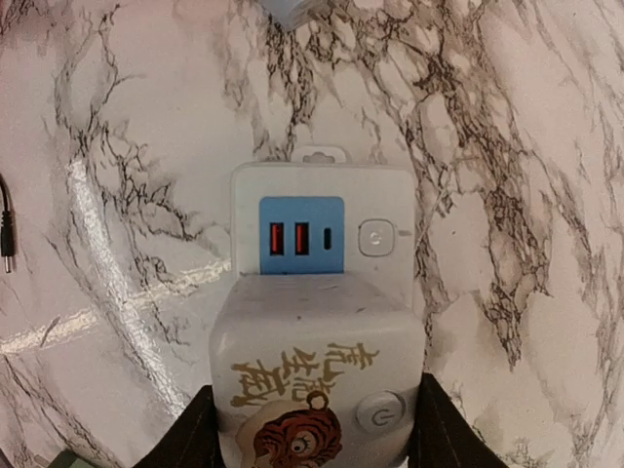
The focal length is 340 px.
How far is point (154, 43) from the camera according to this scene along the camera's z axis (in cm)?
15.0

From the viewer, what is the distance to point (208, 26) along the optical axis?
153 mm

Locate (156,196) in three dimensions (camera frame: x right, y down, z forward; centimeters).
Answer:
(-7.3, -1.7, 15.5)

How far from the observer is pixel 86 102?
148mm

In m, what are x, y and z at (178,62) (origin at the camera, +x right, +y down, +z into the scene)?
(-0.065, -0.088, 0.153)

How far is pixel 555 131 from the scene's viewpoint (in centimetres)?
18.0

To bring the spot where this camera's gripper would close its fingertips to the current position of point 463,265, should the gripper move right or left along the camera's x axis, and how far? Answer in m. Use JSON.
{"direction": "right", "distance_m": 0.089}

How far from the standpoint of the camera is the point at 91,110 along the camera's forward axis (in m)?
0.15

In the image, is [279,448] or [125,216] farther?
[125,216]

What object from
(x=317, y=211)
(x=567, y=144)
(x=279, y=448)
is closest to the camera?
(x=279, y=448)

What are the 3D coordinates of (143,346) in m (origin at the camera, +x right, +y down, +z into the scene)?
(-0.085, 0.061, 0.158)

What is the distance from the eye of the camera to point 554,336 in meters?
0.19

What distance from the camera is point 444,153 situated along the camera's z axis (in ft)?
0.56

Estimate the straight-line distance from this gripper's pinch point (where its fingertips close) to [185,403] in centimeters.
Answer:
10.4

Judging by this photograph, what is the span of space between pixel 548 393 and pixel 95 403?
0.32m

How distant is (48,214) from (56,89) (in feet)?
0.24

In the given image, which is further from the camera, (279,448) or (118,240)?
(118,240)

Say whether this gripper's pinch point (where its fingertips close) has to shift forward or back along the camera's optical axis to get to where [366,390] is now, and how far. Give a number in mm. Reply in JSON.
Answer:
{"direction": "back", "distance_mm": 18}

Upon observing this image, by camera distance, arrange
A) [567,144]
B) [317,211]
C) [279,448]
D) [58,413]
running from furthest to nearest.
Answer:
[567,144]
[58,413]
[317,211]
[279,448]

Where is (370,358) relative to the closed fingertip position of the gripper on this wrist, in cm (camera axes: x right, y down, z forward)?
(1.5, -2.2, -1.8)

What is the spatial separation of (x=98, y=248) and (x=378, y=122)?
0.524 feet

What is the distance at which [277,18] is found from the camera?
0.485ft

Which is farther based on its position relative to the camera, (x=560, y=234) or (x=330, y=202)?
(x=560, y=234)

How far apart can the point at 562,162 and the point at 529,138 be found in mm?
35

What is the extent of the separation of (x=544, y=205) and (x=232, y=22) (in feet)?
0.72

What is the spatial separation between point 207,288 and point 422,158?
0.13m

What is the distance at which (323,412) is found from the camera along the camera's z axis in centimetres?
7.5
